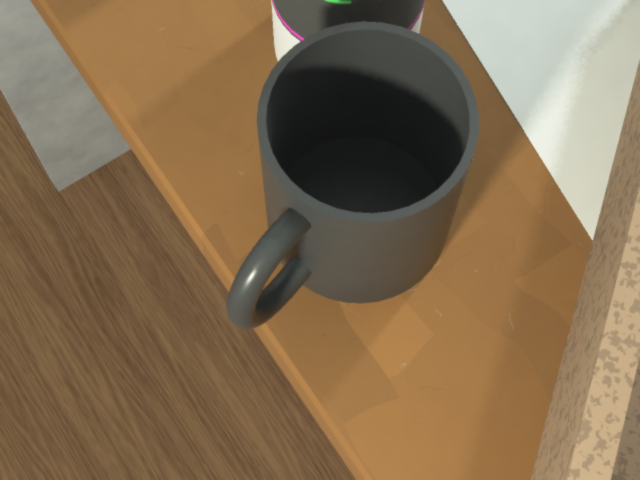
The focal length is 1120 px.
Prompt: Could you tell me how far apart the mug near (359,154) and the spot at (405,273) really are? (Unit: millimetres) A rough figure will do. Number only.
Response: 63

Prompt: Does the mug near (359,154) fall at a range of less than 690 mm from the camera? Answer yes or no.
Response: Yes

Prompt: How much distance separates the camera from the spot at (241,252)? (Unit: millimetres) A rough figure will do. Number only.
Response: 437

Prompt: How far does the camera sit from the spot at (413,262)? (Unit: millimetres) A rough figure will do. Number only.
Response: 400

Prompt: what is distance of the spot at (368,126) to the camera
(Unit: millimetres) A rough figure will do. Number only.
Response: 441

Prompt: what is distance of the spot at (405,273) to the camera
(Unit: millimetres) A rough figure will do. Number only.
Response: 409

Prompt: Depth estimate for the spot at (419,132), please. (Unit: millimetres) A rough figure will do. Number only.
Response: 426

